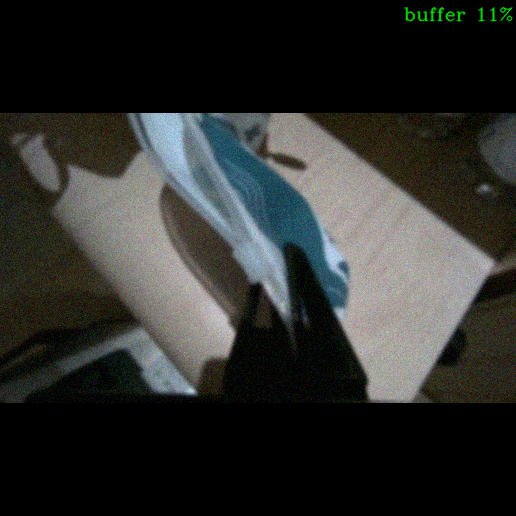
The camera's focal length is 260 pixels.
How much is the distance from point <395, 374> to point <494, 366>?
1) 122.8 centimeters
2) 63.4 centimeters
2

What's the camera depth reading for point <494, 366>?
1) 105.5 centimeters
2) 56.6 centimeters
2

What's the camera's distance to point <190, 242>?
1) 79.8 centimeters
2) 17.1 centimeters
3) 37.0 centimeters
2

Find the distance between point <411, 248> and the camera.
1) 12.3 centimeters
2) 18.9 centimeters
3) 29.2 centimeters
2

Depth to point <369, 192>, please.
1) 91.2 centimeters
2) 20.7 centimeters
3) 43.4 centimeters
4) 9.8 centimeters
2

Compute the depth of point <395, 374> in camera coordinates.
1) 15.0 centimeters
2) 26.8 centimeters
1

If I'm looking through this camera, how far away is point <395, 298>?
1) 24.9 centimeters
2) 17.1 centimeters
2

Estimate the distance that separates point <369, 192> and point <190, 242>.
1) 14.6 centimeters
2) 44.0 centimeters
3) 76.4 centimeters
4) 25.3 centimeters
1

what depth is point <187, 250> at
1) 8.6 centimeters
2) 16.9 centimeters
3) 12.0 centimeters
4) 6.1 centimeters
2

